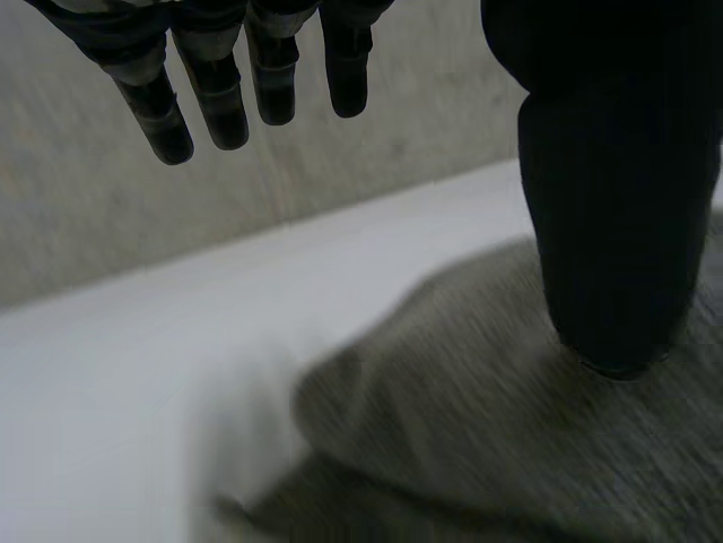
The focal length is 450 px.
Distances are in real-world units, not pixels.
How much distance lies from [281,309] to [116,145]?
14.29 inches

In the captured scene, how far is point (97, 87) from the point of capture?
0.545 meters

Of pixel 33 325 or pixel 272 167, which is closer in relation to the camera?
pixel 33 325

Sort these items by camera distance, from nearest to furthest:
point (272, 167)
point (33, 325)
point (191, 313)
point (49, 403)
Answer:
point (49, 403) < point (191, 313) < point (33, 325) < point (272, 167)

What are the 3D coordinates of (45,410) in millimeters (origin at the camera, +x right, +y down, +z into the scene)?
(-226, 96, 314)

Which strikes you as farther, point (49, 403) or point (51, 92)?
point (51, 92)

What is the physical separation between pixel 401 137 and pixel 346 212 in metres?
0.150

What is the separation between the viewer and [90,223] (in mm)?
582

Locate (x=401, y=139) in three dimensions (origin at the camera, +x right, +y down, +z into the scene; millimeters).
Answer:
(63, -218, 714)

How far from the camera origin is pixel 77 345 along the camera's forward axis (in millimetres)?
419

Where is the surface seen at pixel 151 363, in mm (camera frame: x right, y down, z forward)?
(-166, 70, 348)

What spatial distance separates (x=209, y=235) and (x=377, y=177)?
0.276 meters

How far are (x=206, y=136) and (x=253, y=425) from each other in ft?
1.511

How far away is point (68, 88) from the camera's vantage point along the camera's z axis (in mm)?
535

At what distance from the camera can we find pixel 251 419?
27.6 centimetres

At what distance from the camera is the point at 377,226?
57.9 centimetres

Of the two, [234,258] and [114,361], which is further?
[234,258]

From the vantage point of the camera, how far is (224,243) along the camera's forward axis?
2.138 ft

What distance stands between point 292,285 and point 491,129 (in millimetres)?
516

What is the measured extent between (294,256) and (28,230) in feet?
1.132

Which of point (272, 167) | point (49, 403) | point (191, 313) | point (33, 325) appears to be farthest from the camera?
point (272, 167)

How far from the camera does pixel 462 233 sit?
1.559 ft

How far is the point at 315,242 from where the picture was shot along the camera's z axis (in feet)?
1.856
